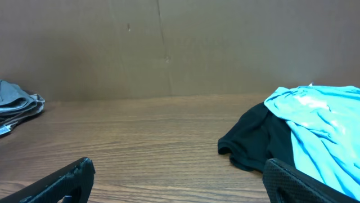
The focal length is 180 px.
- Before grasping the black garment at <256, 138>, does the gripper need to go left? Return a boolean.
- False
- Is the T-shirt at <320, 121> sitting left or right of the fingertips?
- Right
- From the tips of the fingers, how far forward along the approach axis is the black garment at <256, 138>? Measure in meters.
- 0.232 m
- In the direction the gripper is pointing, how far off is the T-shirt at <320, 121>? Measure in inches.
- 10.0 in
